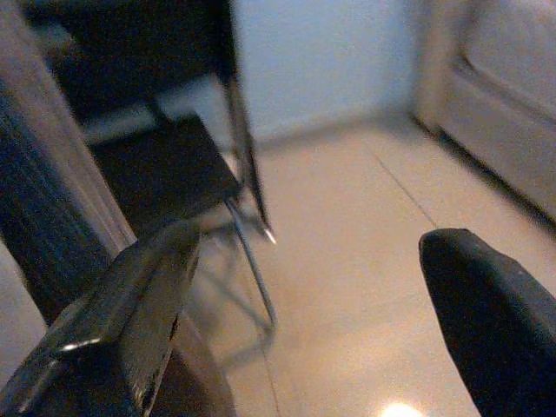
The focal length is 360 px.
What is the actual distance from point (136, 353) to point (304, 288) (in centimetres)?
84.7

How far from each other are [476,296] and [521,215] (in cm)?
108.4

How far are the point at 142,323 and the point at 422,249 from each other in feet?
0.251

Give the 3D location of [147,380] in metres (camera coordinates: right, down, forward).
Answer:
(-0.026, 0.034, 0.069)

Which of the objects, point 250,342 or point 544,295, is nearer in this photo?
point 544,295

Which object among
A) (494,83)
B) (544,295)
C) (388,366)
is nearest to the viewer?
(544,295)

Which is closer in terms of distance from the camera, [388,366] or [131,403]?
[131,403]

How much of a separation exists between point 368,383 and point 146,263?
2.522 feet

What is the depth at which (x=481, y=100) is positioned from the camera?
1.014 metres

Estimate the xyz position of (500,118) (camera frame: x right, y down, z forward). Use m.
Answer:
(0.605, -0.246, 0.962)

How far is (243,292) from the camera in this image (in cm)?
90.1

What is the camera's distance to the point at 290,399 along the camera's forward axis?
0.723 m

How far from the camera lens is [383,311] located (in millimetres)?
825

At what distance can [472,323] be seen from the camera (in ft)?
0.247

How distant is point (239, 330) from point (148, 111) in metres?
0.579

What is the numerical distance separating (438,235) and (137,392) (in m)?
0.079

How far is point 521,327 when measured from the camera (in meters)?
0.062

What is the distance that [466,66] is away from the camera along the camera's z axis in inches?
40.65

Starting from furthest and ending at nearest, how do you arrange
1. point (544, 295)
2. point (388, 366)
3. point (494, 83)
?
point (494, 83), point (388, 366), point (544, 295)

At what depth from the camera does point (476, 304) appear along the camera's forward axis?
0.074m

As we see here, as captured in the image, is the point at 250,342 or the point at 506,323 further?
the point at 250,342

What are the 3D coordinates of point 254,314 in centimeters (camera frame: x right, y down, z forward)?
(-6.3, 25.6, 85.6)

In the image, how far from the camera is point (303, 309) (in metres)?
0.850
